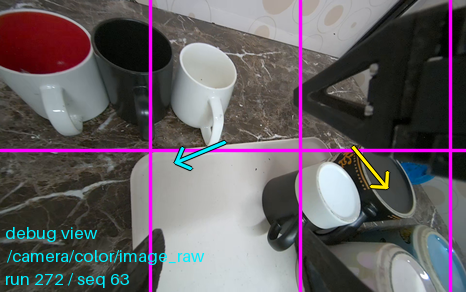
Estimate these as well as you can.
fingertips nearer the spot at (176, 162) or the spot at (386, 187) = the spot at (176, 162)
